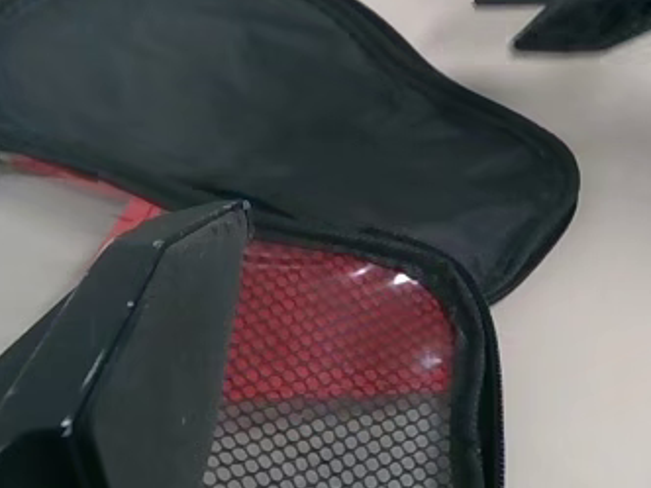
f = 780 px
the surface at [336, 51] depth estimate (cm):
35.6
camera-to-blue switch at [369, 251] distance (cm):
Not in view
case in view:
YES
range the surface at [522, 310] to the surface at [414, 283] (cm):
4.5
